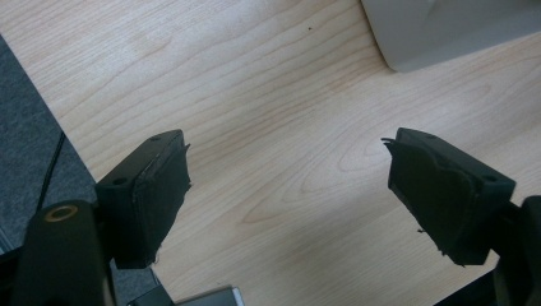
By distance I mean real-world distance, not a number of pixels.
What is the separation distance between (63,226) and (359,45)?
0.626 ft

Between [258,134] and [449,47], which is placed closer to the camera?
[449,47]

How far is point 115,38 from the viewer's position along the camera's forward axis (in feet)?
0.574

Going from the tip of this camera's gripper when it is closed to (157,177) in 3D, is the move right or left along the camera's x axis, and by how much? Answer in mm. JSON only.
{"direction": "left", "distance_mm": 38}

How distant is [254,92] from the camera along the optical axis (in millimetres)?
186

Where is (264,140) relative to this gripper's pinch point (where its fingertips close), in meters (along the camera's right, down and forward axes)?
(-0.009, -0.004, 0.082)

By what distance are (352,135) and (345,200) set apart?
0.047m

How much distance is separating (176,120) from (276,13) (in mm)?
97

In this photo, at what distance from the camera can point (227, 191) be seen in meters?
0.190

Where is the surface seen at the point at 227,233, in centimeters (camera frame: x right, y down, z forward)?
(-3.0, 5.6, 19.3)

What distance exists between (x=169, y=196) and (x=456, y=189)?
0.085 meters

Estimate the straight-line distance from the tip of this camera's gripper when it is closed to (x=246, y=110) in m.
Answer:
0.085

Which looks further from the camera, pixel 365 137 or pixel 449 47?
pixel 365 137

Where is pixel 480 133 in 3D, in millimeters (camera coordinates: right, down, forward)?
(157, -15, 205)

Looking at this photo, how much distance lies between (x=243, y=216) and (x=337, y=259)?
3.02 inches

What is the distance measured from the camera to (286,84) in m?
0.188

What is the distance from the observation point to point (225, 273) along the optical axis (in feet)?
0.640

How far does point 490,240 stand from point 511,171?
188 millimetres

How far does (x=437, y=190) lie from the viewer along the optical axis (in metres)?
0.080

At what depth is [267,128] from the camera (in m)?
0.189

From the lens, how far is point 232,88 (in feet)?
0.607

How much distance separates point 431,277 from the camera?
8.29 inches

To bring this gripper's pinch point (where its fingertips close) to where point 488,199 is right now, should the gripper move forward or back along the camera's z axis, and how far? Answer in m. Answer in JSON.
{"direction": "back", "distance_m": 0.040}

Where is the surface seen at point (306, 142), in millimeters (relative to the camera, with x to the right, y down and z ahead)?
(25, -8, 193)

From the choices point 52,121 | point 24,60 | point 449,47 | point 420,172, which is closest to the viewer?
point 420,172

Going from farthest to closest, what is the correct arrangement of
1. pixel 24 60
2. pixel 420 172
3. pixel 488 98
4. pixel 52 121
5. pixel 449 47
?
pixel 52 121 > pixel 488 98 > pixel 24 60 > pixel 449 47 > pixel 420 172
